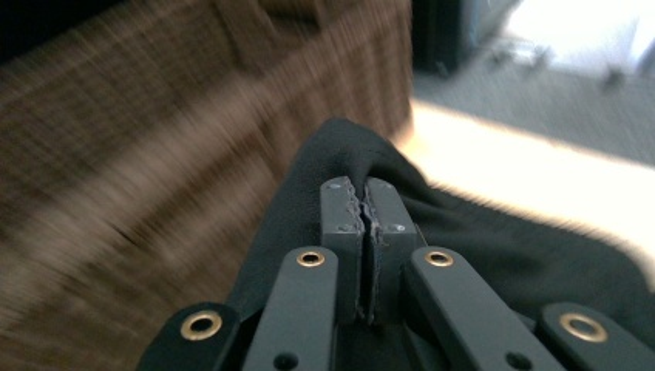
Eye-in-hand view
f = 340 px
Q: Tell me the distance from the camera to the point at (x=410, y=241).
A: 8.0 cm
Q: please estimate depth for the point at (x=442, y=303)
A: 5.9 cm
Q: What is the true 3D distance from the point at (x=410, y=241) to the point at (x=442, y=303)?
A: 2.2 cm
